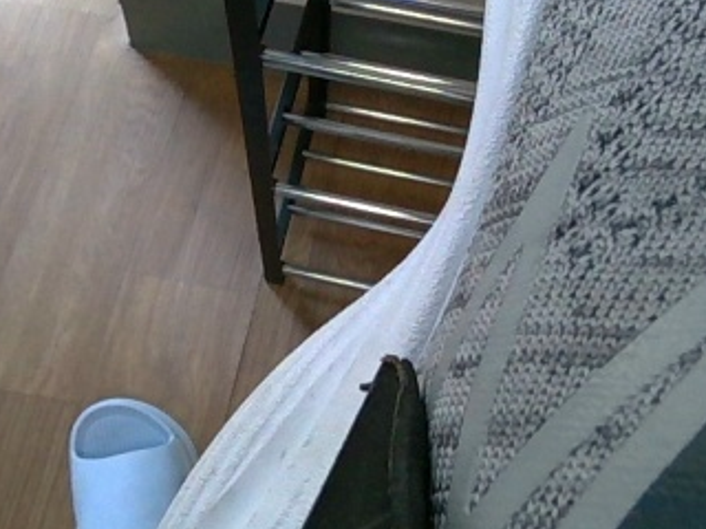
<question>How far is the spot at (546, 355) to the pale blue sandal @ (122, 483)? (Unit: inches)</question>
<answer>23.1 inches</answer>
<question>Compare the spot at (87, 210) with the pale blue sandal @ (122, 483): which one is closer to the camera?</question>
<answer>the pale blue sandal @ (122, 483)</answer>
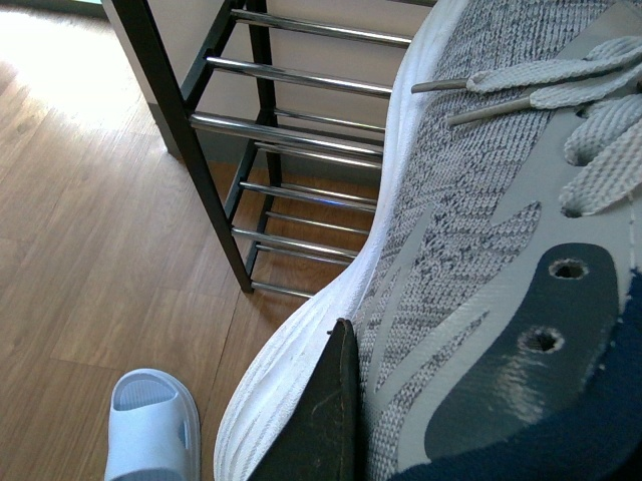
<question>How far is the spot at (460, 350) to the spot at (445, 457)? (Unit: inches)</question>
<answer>0.7 inches</answer>
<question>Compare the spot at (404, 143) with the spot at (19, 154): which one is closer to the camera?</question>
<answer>the spot at (404, 143)</answer>
